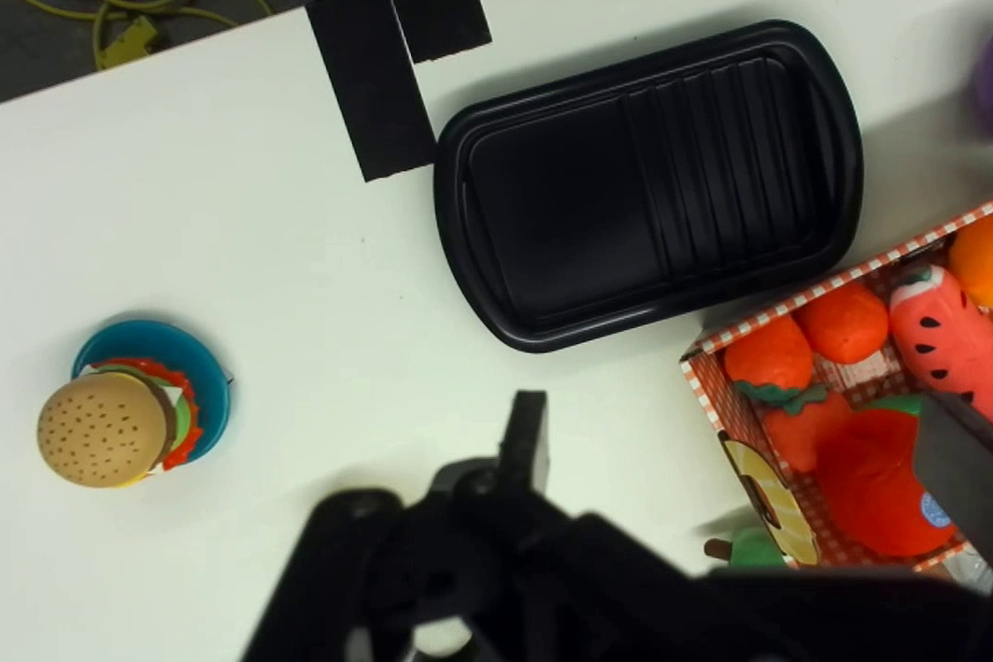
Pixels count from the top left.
Q1. To tow the black tray at pixel 650,181 toward the nearer side edge of the picture, do you pull it right?
A1. Yes.

Q2. If you were aiming the camera, would you swing it left or right to put the black tray at pixel 650,181 dead centre?
A2. Right.

